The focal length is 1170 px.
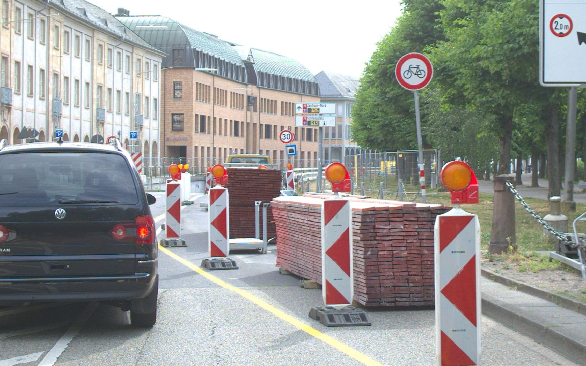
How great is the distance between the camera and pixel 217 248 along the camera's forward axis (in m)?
17.3

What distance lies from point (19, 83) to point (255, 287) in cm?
6427

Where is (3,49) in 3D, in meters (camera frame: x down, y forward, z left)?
(-8.22, 72.19, 17.89)

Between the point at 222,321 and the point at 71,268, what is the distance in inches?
85.5

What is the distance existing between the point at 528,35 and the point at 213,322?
57.5 feet

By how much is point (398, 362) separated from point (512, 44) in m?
20.1

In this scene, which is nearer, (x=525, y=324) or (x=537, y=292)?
(x=525, y=324)

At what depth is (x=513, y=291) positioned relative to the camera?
12819mm

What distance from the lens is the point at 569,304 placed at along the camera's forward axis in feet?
36.9

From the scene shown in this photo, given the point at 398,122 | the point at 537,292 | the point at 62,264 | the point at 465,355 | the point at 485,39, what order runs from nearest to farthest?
the point at 465,355 < the point at 62,264 < the point at 537,292 < the point at 485,39 < the point at 398,122

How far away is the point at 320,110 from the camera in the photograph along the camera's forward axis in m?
51.7

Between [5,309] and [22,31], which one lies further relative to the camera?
[22,31]

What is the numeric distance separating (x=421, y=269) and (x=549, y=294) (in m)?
1.34

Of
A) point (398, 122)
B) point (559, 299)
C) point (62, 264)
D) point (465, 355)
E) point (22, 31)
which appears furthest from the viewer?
point (22, 31)

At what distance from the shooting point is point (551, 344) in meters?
9.82

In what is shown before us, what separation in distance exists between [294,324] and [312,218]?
3.84 meters

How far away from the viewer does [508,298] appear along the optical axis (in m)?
12.2

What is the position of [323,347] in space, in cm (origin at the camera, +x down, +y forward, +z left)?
(137, 980, -26)

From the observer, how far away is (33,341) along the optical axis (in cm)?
1009

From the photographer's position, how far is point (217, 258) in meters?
17.4

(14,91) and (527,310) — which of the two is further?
(14,91)

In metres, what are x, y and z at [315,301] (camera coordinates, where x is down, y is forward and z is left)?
(1.31, 13.00, -0.25)

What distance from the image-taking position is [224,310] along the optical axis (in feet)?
40.0
